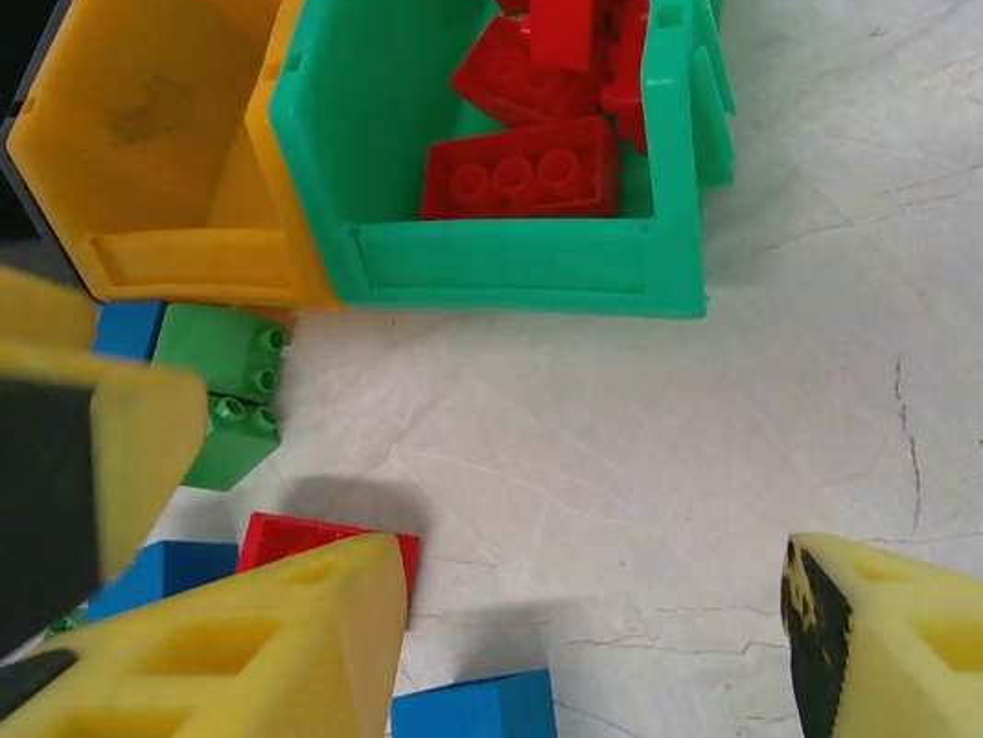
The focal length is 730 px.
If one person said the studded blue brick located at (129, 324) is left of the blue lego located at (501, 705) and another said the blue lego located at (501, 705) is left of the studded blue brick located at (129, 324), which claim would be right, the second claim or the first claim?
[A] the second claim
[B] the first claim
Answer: B
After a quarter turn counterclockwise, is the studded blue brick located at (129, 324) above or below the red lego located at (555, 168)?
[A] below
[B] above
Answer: A
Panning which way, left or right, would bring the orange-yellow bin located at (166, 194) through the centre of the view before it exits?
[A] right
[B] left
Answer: B
